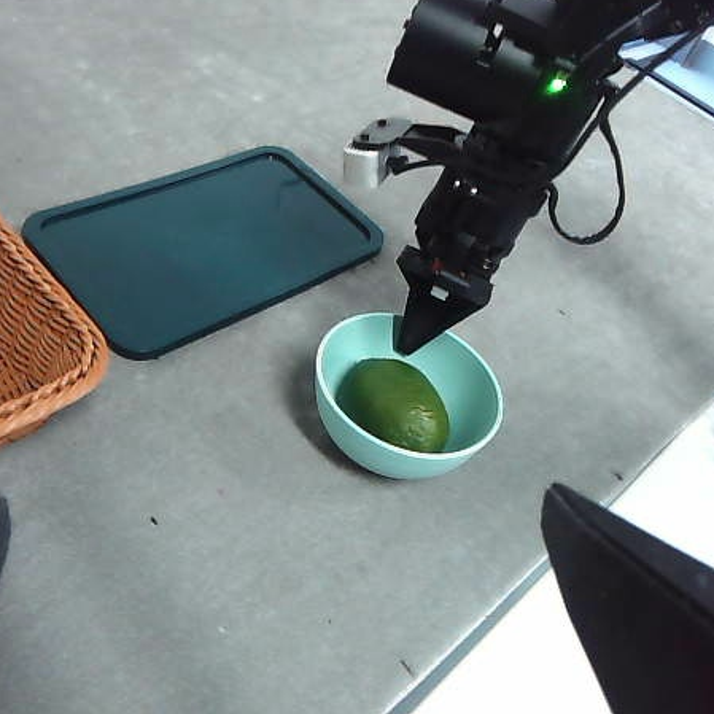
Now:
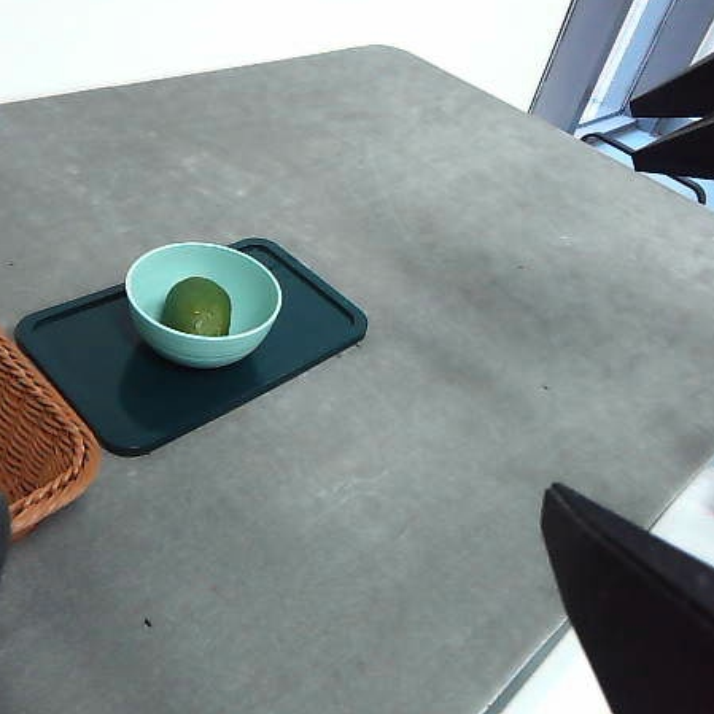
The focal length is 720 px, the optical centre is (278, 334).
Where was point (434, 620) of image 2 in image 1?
[437, 532]
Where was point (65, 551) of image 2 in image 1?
[73, 448]
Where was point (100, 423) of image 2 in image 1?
[109, 324]
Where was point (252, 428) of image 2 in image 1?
[261, 338]
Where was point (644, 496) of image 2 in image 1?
[655, 424]
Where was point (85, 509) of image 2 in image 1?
[92, 408]
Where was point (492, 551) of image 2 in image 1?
[497, 469]
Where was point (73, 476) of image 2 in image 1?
[82, 373]
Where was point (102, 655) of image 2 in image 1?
[108, 550]
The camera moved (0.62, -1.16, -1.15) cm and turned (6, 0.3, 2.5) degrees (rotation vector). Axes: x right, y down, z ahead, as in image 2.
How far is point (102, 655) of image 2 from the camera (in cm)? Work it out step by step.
Same point in image 1: (108, 550)
Lens distortion: small
With the camera's turn undone = (108, 550) rotated by (-6, -0.3, -2.5) degrees = (109, 643)
Parallax in y = 643 - 655 = -12 px
Pixels from centre = 643 - 334 = 309 px
Depth = (focal length * move down - pixels from centre * move ahead) / parallax = (720 * (-1.16) - 309 * (-1.15)) / (-12) = (-835.2 - (-355.35)) / (-12) = -479.85 / (-12) = 40.0 cm
